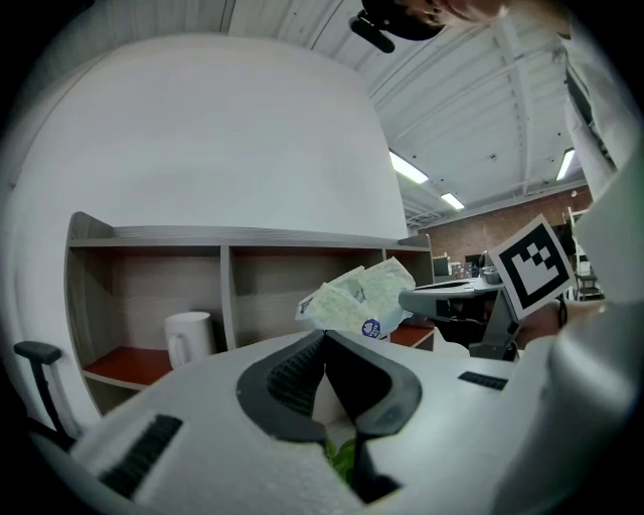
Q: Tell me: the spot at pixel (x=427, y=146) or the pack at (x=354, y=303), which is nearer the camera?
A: The pack at (x=354, y=303)
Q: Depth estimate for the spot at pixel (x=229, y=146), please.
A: 303 millimeters
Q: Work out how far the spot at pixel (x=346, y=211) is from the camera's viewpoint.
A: 449 millimeters
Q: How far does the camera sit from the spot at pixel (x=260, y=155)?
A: 340 millimeters
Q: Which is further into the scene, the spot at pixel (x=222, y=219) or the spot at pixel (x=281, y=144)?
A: The spot at pixel (x=281, y=144)
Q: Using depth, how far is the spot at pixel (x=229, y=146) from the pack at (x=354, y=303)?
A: 455 millimeters
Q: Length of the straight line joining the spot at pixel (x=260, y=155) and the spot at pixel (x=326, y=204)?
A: 226 millimeters
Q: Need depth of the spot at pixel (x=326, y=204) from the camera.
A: 417 millimeters
